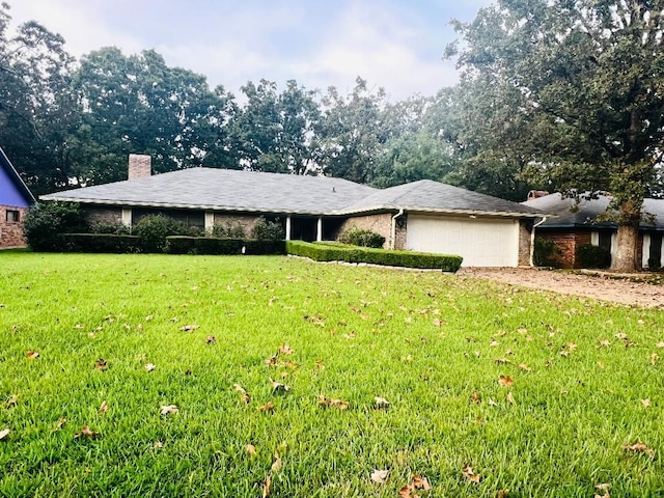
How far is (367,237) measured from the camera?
15.9 meters

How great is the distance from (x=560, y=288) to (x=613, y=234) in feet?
40.0

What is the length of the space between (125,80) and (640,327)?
39051 mm

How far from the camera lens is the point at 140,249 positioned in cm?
1630

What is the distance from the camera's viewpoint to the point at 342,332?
4527mm

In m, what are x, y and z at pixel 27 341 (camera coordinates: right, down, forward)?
(-2.94, 0.90, 3.71)

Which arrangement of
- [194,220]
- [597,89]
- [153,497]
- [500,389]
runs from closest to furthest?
[153,497] < [500,389] < [597,89] < [194,220]

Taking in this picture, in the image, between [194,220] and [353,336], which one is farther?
[194,220]

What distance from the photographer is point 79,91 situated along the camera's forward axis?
107ft

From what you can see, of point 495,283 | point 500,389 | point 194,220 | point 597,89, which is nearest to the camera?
point 500,389

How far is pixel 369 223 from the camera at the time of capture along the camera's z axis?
17.8 m

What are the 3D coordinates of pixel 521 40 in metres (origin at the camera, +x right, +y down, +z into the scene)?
(7.86, -8.63, 15.95)

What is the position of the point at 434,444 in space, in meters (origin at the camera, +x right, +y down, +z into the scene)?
(0.60, 1.15, 2.26)

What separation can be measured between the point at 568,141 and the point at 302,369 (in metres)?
17.1

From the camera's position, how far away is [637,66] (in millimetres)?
12742

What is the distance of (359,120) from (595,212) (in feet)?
77.7

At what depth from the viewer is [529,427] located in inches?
98.2

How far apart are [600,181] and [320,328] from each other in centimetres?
1563

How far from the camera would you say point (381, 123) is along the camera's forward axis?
127 ft

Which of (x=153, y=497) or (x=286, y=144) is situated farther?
(x=286, y=144)

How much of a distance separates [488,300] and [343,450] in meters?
5.75

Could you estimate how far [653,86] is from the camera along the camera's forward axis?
13.3m

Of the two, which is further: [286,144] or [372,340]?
[286,144]
